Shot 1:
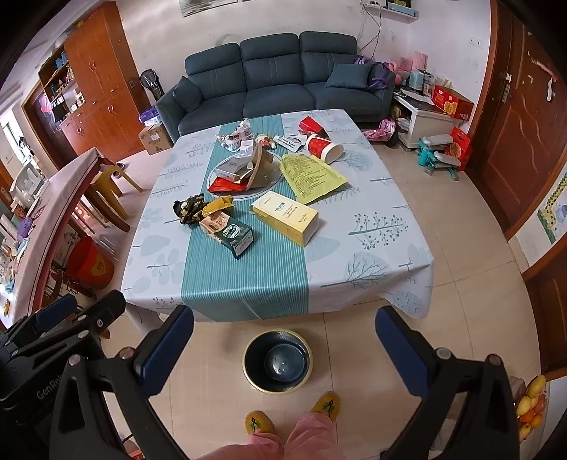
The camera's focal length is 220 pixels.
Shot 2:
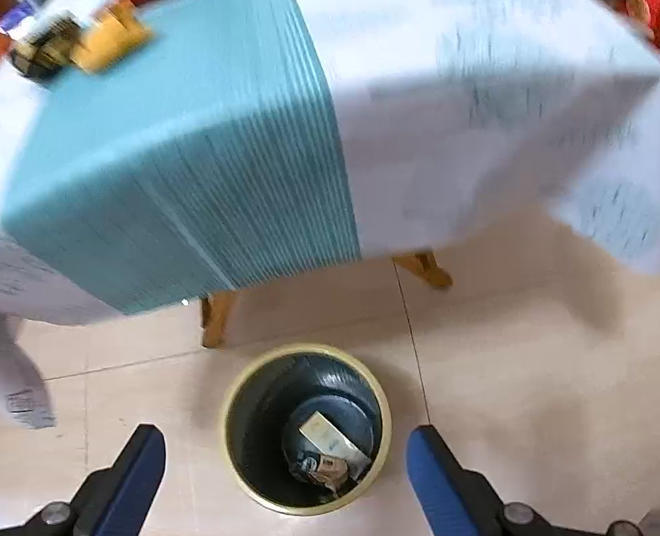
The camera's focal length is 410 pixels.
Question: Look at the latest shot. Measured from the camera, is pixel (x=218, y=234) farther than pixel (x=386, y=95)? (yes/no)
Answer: Yes.

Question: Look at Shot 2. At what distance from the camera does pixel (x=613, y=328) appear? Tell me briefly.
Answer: Around 73.3 centimetres.

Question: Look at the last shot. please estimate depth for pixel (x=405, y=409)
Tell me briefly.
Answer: Approximately 72.8 centimetres.

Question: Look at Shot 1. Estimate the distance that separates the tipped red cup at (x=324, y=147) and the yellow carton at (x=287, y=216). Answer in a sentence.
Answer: I get 22.4 centimetres.

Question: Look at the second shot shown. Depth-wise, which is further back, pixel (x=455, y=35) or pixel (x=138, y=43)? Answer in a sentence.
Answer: Pixel (x=138, y=43) is the more distant one.

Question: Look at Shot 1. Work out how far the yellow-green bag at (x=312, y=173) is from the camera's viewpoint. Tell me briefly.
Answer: Around 45.4 centimetres.

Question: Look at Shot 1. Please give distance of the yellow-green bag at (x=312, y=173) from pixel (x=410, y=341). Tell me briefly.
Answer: 42.3 centimetres

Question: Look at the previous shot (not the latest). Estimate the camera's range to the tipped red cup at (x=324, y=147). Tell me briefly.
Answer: 47.0 centimetres or so.

